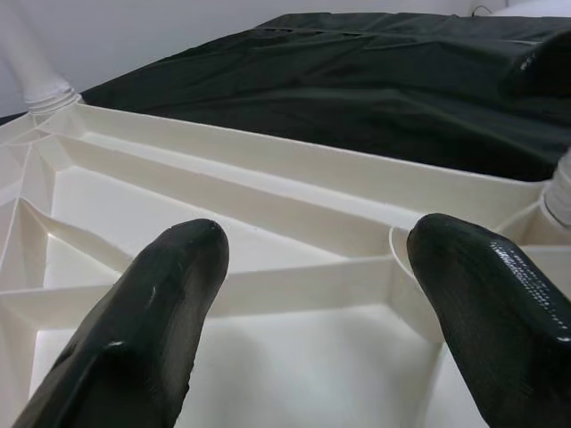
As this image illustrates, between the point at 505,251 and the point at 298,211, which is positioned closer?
the point at 505,251

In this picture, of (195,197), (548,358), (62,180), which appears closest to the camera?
(548,358)

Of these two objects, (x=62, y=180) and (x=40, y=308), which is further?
(x=62, y=180)

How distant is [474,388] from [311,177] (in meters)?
0.159

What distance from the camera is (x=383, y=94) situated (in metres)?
0.341

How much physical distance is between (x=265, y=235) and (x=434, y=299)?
0.117 metres

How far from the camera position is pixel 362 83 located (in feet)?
1.206

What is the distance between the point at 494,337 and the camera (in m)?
0.065

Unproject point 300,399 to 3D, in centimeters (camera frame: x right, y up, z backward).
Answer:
(0.4, -6.6, -12.5)

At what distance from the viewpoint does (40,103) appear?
36.3 cm

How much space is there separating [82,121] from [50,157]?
0.065 metres

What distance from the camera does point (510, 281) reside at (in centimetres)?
6.3

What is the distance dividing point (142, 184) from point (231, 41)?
1.303 ft

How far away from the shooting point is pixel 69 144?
1.013 feet

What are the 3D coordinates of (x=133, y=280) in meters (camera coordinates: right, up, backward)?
(-0.028, -0.012, -0.065)

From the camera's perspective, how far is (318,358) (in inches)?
5.32

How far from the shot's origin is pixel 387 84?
14.02 inches
